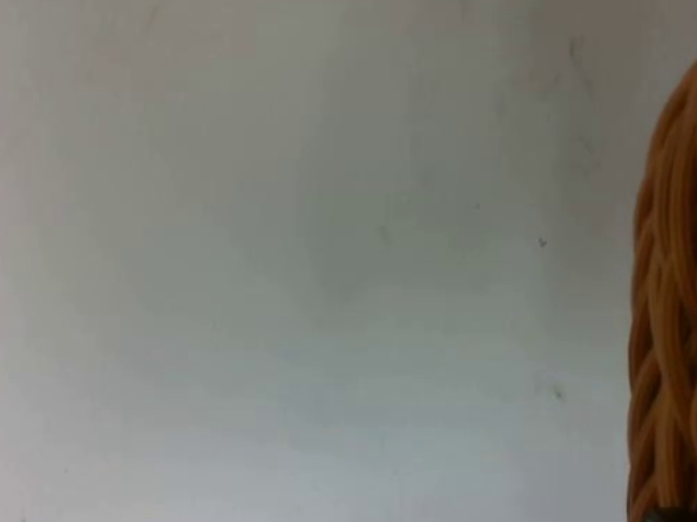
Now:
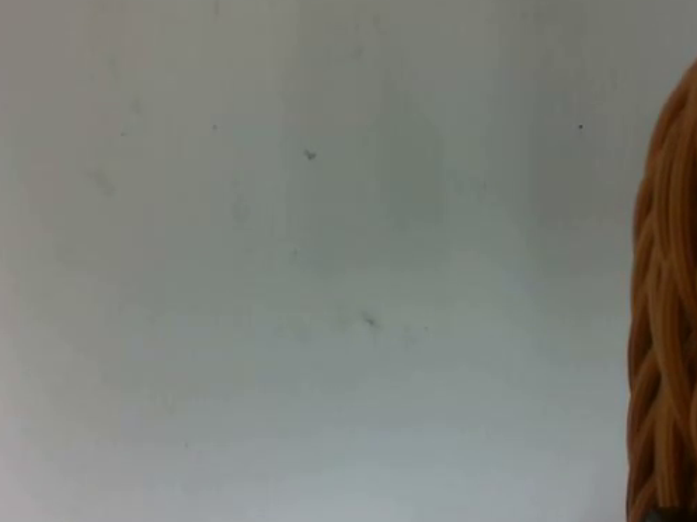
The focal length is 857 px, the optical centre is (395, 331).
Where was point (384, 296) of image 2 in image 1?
[573, 375]
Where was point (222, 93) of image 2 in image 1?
[487, 179]
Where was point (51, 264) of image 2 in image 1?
[331, 298]
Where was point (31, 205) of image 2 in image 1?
[328, 246]
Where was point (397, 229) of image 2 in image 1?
[594, 319]
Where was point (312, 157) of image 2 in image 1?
[542, 245]
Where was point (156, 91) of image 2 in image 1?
[439, 169]
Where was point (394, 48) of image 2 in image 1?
[624, 166]
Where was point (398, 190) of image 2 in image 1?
[602, 286]
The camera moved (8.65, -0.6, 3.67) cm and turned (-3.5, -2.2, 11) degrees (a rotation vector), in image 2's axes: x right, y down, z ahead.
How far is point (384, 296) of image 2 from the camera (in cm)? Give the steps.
Match in image 1: (573, 375)
Lens distortion: small
Without the rotation = (573, 375) rotated by (3.5, 2.2, -11) degrees = (608, 285)
Shift in x = 608 − 384 = 224 px
Pixels from centre = 608 − 395 = 213 px
Depth = (focal length × move right − pixels from centre × move ahead) ÷ shift = (857 × 8.65 − 213 × 3.67) ÷ 224 = (7413.05 − 781.71) ÷ 224 = 6631.34 ÷ 224 = 29.6 cm
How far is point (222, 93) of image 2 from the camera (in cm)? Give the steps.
Match in image 1: (487, 179)
Lens distortion: small
Without the rotation = (487, 179) rotated by (3.5, 2.2, -11) degrees = (485, 106)
Shift in x = 485 − 222 = 263 px
Pixels from centre = 485 − 395 = 90 px
Depth = (focal length × move right − pixels from centre × move ahead) ÷ shift = (857 × 8.65 − 90 × 3.67) ÷ 263 = (7413.05 − 330.3) ÷ 263 = 7082.75 ÷ 263 = 26.9 cm
